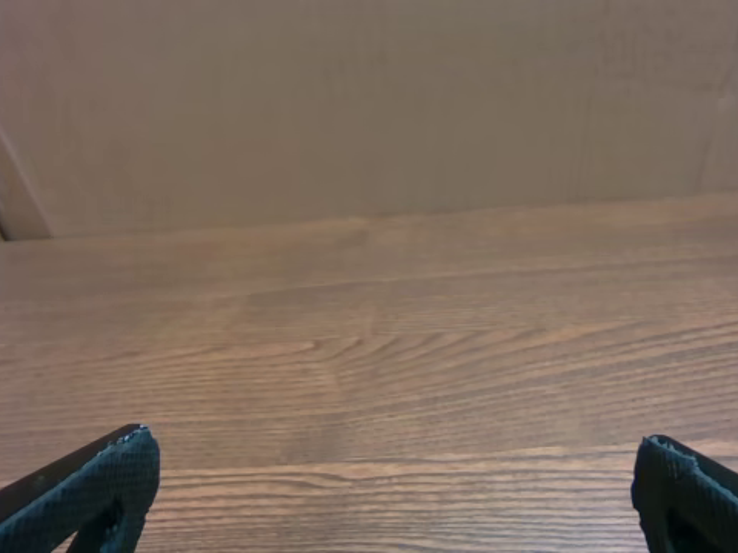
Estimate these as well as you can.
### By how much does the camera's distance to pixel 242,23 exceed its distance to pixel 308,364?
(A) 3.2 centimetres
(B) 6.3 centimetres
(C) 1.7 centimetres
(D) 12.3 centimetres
(D) 12.3 centimetres

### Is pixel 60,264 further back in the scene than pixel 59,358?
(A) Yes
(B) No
(A) Yes

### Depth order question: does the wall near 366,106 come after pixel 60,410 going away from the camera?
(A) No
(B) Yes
(B) Yes

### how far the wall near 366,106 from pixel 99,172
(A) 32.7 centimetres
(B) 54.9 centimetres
(A) 32.7 centimetres

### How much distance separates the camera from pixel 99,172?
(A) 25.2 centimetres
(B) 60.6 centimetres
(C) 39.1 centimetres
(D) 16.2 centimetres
(B) 60.6 centimetres

